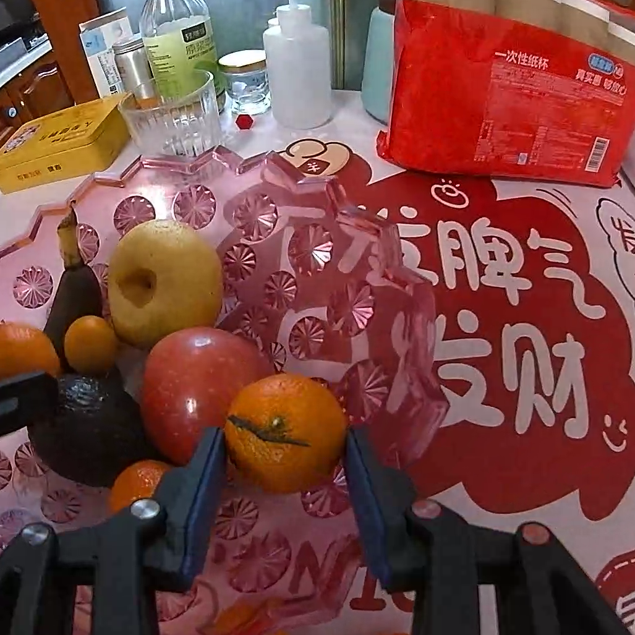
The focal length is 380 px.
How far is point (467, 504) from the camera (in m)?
0.169
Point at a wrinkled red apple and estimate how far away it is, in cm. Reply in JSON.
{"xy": [198, 369], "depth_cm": 14.3}
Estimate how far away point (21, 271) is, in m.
0.206
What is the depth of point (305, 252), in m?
0.203
